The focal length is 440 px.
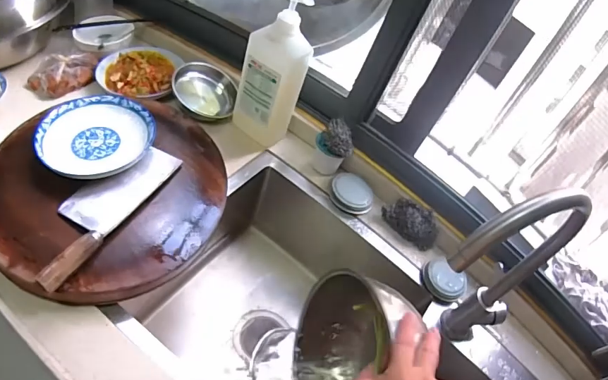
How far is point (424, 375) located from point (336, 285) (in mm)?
242

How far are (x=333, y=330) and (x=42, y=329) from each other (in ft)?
1.255

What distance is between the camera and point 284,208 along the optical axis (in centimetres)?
81.1

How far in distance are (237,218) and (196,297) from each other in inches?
6.82

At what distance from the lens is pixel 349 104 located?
0.746 meters

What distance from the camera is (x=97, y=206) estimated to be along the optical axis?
1.757 ft

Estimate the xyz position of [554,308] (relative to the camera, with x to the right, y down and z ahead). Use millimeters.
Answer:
(464, 185, 677)

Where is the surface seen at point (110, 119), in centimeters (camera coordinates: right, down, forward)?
(-30.3, -12.6, 64.5)

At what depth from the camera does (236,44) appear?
857 mm

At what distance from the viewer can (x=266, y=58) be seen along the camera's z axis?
2.135 feet

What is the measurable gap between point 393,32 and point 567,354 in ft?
2.064

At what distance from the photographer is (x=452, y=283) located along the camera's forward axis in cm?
69.7

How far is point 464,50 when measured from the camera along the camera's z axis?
627 millimetres

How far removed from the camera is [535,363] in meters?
0.666

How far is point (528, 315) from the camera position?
0.691 meters

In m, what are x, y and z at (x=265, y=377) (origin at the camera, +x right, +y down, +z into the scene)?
(-0.050, 0.251, 0.542)

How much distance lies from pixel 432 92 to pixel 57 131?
1.955ft
